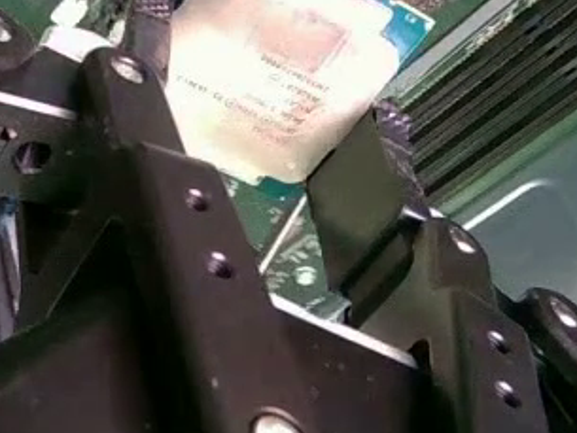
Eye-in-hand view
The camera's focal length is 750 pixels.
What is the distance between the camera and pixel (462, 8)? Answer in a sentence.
Pixel (462, 8) lies at roughly 21.9 cm from the camera.
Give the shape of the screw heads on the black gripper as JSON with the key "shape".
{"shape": "round"}
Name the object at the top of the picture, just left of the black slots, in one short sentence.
It is a computer processor with a metal lid.
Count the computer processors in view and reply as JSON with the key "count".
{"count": 1}
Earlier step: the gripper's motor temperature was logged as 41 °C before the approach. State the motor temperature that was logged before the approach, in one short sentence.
The logged motor temperature was 41 °C.
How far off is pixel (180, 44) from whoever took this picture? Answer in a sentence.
Measured from the camera, pixel (180, 44) is 13.6 cm away.
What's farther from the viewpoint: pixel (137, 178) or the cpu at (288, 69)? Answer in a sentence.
Ranking pixel (137, 178) and the cpu at (288, 69) by depth, the farther comes out as the cpu at (288, 69).
